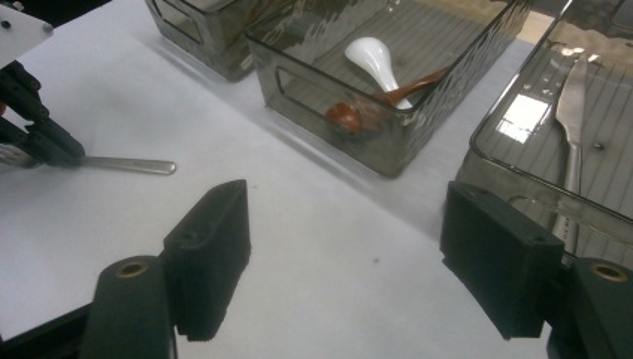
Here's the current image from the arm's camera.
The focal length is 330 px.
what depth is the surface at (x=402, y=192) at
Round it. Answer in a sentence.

The distance from the camera to the surface at (x=402, y=192) is 25 cm.

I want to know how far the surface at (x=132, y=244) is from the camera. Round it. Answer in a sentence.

The depth of the surface at (x=132, y=244) is 25 cm.

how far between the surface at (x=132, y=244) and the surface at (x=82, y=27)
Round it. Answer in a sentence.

The estimated distance from the surface at (x=82, y=27) to the surface at (x=132, y=244) is 35 cm.

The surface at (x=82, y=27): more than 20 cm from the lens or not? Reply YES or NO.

YES

